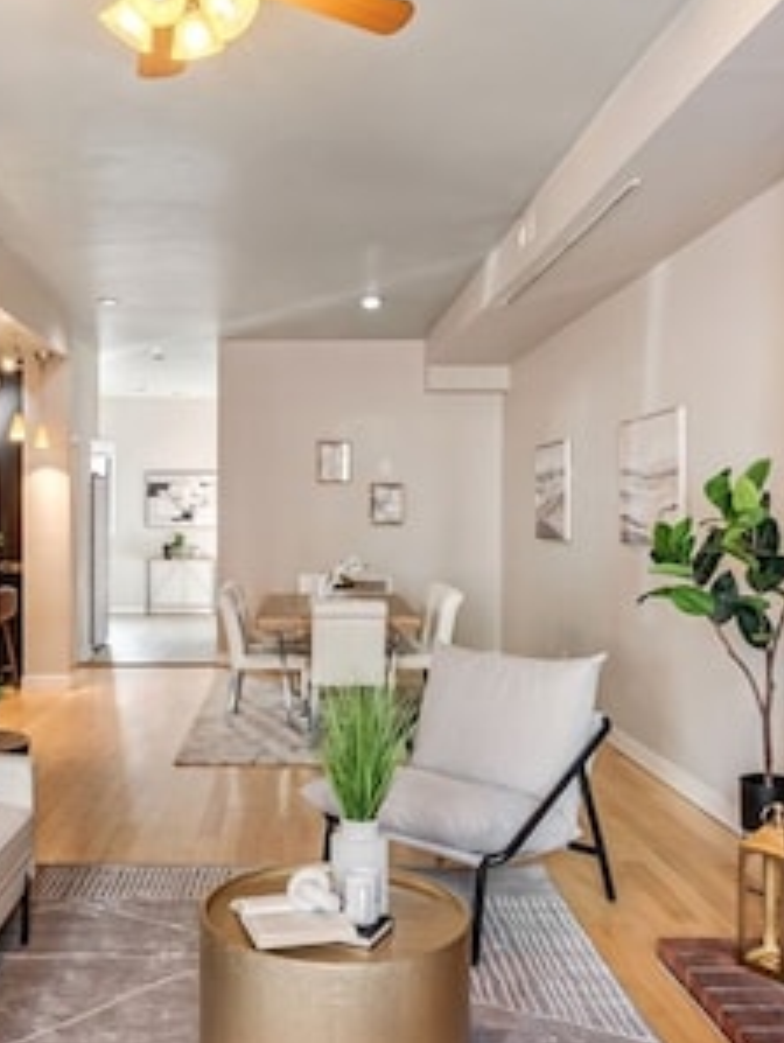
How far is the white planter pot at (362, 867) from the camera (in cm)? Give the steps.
Endpoints: (358, 821), (359, 926)
Actual size: about 23.3 cm
Size in pixels = sqrt((359 - 358)^2 + (926 - 821)^2) = 105 px
Focal length: about 1110 px
Depth = focal length * actual size / size in pixels = 1110 * 23.3 / 105 = 246.3 cm
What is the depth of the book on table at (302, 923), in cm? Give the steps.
Endpoints: (241, 927), (392, 920)
Actual size: about 32.4 cm
Size in pixels = sqrt((392 - 241)^2 + (927 - 920)^2) = 151 px
Depth = focal length * actual size / size in pixels = 1110 * 32.4 / 151 = 238.2 cm
